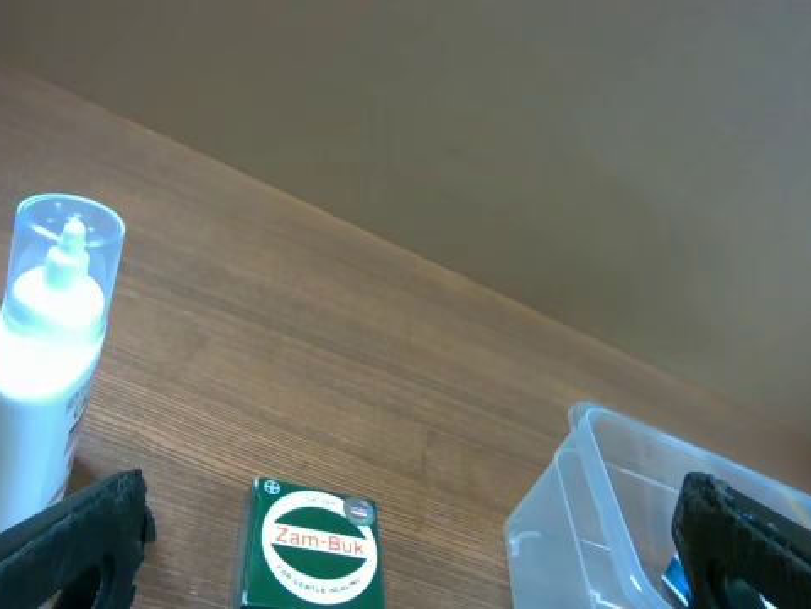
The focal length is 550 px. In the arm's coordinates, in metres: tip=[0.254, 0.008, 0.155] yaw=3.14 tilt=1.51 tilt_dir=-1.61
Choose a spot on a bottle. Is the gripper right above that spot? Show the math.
Bottle: at (48, 335)
Going straight down, the gripper lands: below the image
Error right in the image ~ -0.090 m
Error up in the image ~ 0.067 m
Image right, in the arm's axes = (cos(yaw), sin(yaw)) = (cos(3.14), sin(3.14)) = (-1.000, 0.002)
Image up, in the arm's axes = (-sin(yaw), cos(yaw)) = (-0.002, -1.000)
Move = error right * image right + error up * image up = -0.090 * (-1.000, 0.002) + 0.067 * (-0.002, -1.000) = (0.090, -0.067) m
New position = tip + move = (0.254, 0.008) + (0.090, -0.067) = (0.344, -0.059) m
Distance to move = sqrt(0.090**2 + (-0.067)**2) = 0.112 m
Lined up (within 0.02 m)? 0.112 >= 0.02, so no
